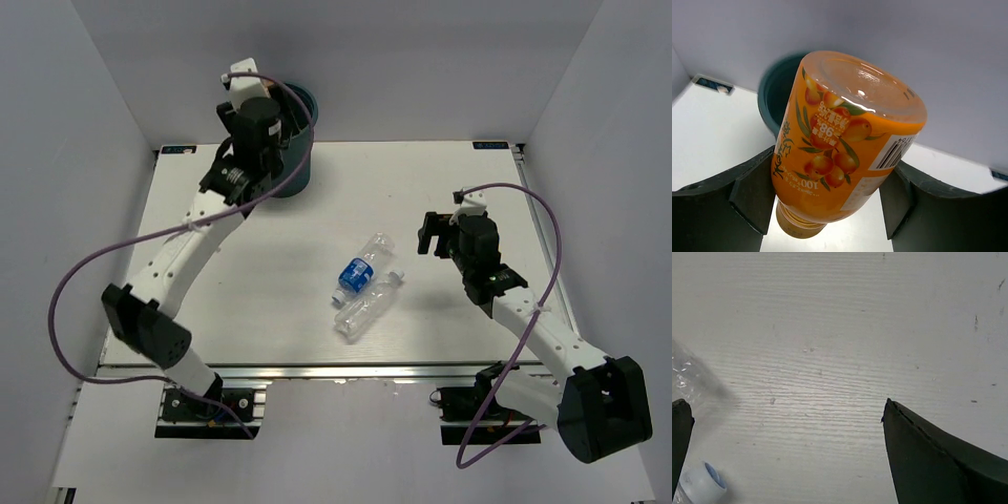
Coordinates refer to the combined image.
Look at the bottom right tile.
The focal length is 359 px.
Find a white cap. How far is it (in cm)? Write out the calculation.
Position in the image: (703, 486)
Edges: (687, 470), (718, 501)
Size in pixels = sqrt((718 - 687)^2 + (501 - 470)^2) = 44 px
Real size: about 3.2 cm
Distance = focal length * real size / size in pixels = 359 * 3.2 / 44 = 26.1 cm
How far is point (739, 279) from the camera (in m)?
0.343
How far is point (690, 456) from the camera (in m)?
0.301
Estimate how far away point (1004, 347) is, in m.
0.297
